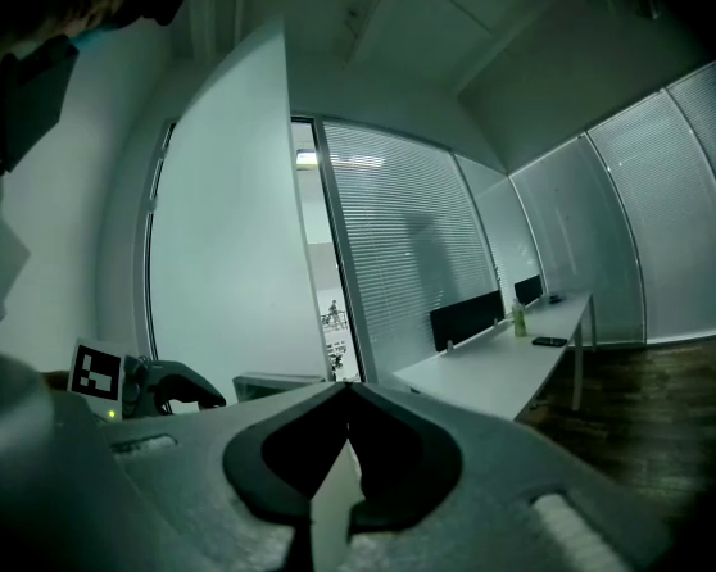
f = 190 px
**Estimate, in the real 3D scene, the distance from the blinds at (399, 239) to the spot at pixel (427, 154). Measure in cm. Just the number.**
88.0

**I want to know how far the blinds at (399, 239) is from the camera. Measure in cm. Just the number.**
105.6

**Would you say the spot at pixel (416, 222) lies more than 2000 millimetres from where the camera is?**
no

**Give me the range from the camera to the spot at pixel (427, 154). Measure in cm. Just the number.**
131.2

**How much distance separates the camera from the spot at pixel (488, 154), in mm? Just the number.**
1732

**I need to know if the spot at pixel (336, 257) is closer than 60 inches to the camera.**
yes

